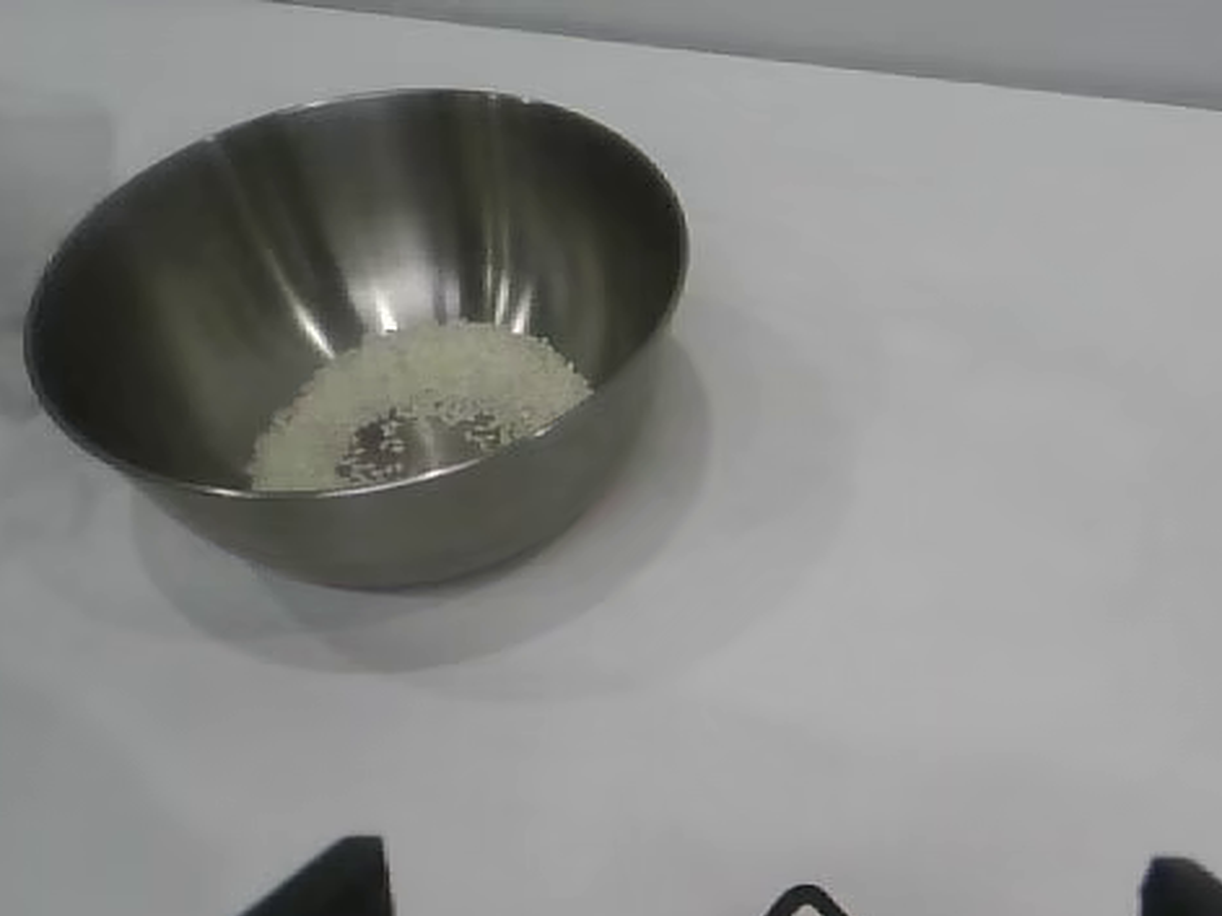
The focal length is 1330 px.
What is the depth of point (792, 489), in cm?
49.8
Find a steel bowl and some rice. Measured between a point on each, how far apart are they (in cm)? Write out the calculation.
Steel bowl: at (317, 227), depth ≈ 51.5 cm
Rice: at (478, 382), depth ≈ 52.4 cm
Gap across the image ≈ 8.3 cm
Depth gap = 52.4 - 51.5 = 0.9 cm
Distance = sqrt(gap across the image^2 + depth gap^2) = sqrt(8.3^2 + 0.9^2) = 8.3 cm
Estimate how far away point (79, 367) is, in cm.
43.2
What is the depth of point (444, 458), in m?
0.498
